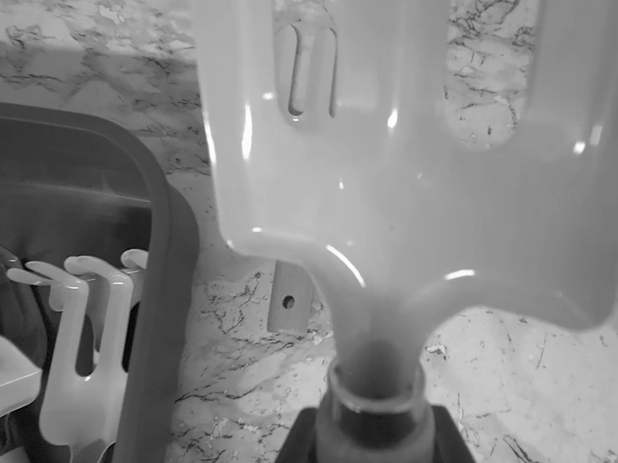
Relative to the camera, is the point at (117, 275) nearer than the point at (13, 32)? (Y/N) Y
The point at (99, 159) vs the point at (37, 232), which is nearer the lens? The point at (99, 159)
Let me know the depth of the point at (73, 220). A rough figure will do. 25cm
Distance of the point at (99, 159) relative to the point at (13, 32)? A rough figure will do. 16cm
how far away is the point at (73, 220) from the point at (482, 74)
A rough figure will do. 27cm
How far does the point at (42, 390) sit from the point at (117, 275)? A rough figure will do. 8cm
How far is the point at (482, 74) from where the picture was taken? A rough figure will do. 24cm
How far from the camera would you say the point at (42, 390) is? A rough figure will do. 24cm
